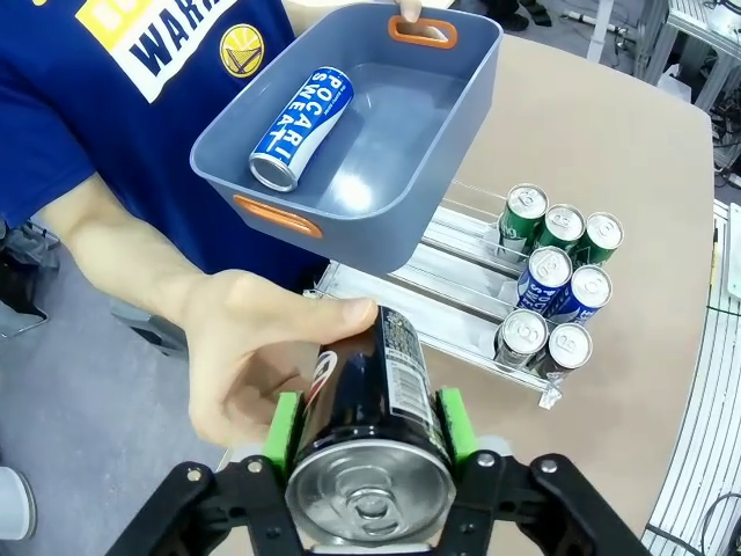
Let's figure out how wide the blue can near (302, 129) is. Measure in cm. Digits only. 4.8
